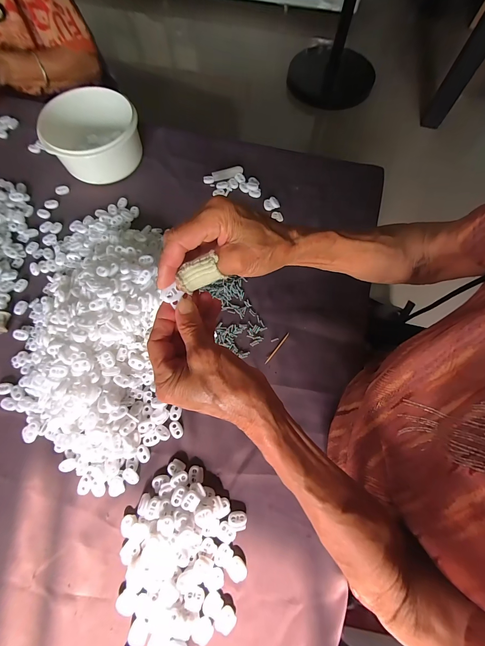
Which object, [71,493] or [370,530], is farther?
[71,493]

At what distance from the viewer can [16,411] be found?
1.241 ft

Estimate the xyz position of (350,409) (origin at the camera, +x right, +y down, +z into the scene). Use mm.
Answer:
(142, 113, 364)

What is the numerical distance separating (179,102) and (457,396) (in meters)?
2.268

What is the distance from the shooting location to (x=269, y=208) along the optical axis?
502mm

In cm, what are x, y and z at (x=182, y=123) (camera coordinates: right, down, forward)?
(-41.2, -136.6, 190.3)

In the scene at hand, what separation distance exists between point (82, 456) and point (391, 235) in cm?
46.0

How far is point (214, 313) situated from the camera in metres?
0.261

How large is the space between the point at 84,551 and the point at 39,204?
539 millimetres

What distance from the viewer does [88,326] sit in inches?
14.21

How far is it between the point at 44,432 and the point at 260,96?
226.1cm

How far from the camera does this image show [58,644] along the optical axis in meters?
0.300

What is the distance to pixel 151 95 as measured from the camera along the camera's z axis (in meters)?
1.709

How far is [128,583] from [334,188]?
2.163 ft

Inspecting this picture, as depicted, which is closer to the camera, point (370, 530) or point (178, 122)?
point (370, 530)

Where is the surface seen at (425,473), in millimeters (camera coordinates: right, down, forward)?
(161, 133, 246)

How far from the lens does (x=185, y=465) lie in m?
0.361

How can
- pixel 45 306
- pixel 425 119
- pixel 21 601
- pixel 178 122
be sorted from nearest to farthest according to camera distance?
pixel 21 601
pixel 45 306
pixel 425 119
pixel 178 122

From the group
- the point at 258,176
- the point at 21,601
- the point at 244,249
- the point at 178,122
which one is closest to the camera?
the point at 244,249

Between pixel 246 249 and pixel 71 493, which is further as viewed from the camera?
pixel 71 493

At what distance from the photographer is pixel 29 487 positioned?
1.148ft

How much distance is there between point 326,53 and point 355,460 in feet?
6.068

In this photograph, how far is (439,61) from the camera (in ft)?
4.824
